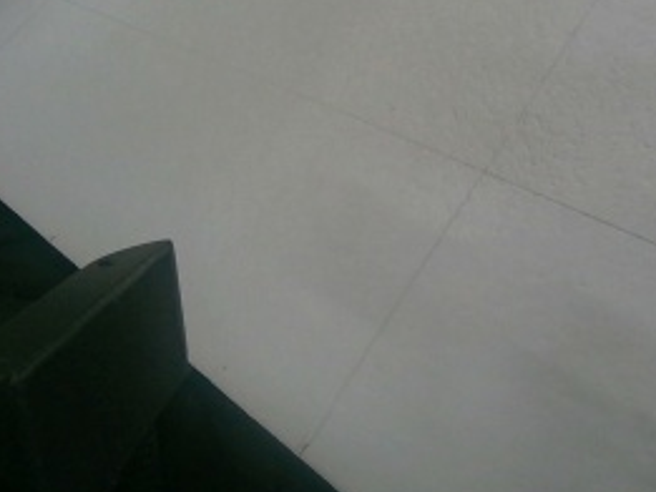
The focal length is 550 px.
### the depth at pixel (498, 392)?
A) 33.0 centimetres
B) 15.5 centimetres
B

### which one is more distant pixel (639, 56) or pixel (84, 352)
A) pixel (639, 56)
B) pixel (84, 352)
A

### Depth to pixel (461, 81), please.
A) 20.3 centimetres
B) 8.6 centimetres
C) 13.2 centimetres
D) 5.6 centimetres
A

